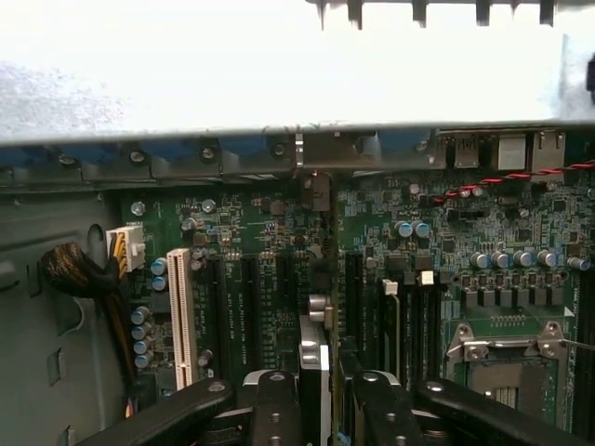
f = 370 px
What's the depth of the spot at (269, 123) in this frame? 2.6 in
Estimate the distance between the camera and the spot at (364, 120). 2.6 in
How far from the camera would you say the spot at (366, 213) is? 8.5 in
Report the depth value at the spot at (137, 83). 2.5 in
Give me the range from the camera to the spot at (287, 90). 2.5 in
Can you see whether the spot at (136, 118) or the spot at (94, 283) is farther from the camera? the spot at (94, 283)
